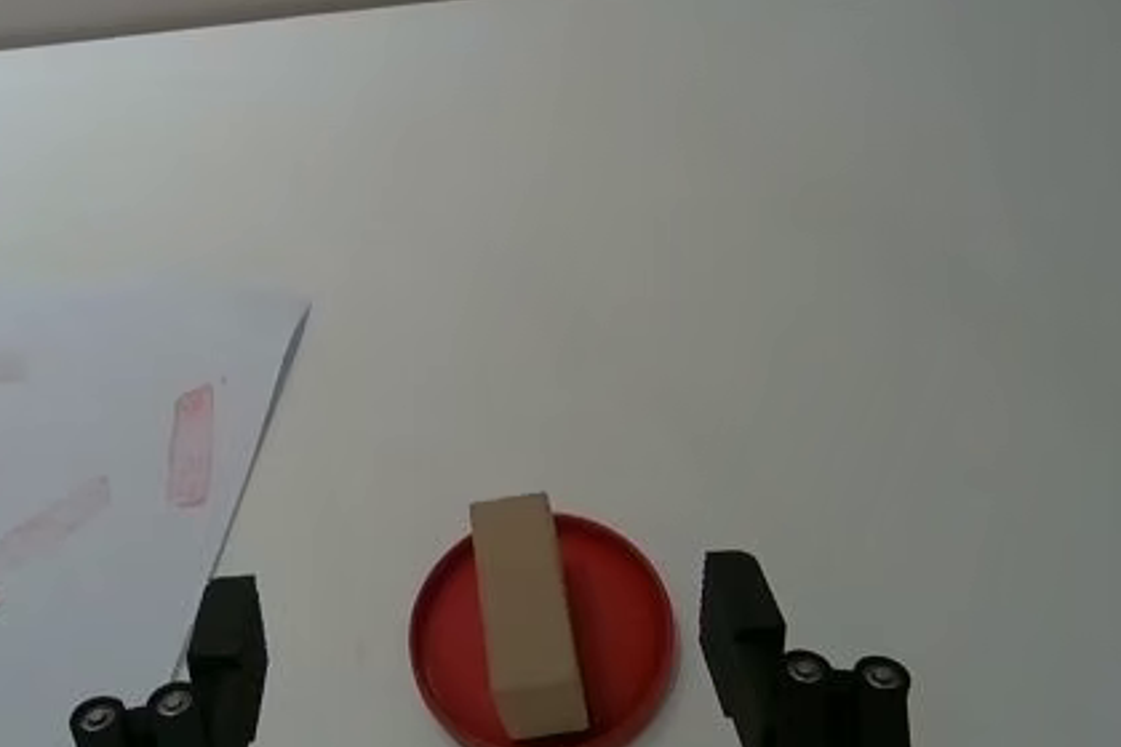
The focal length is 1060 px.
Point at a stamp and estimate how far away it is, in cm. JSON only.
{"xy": [524, 617], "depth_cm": 22.5}
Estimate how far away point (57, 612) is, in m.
0.291
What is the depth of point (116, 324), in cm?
36.1
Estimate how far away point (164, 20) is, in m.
0.480
